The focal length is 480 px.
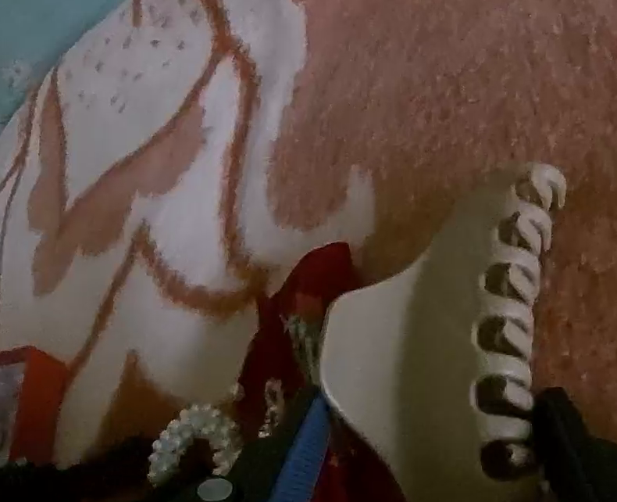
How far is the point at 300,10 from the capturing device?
0.27m

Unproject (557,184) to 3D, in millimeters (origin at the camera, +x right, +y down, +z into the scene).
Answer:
(70, -20, 123)

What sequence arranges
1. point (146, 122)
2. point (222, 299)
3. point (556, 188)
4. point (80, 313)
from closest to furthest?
1. point (556, 188)
2. point (222, 299)
3. point (80, 313)
4. point (146, 122)

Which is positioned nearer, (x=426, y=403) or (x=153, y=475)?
(x=426, y=403)

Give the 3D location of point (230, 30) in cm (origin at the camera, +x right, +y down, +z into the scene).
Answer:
(-5.8, -14.3, 29.5)

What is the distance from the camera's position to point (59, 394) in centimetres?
25.2

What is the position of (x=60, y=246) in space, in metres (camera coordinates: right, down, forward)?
(-0.188, -0.005, 0.327)

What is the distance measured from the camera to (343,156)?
0.678 feet

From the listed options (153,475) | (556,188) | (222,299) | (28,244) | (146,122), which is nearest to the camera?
(556,188)

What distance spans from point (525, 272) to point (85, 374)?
23.8 cm

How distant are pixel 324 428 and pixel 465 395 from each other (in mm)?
35

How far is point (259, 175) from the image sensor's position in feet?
0.79

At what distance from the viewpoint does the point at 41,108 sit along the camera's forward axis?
1.355 ft

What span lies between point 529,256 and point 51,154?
419 millimetres

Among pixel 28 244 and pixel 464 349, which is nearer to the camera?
pixel 464 349

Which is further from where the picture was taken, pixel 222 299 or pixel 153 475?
pixel 222 299

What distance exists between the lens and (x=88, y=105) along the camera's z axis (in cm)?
37.3

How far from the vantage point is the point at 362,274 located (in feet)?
0.57

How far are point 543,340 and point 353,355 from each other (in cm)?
5.1

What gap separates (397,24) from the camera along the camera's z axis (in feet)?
0.71

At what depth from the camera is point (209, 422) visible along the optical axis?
186mm

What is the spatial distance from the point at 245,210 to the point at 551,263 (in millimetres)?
152

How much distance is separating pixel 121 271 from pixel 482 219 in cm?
21.6
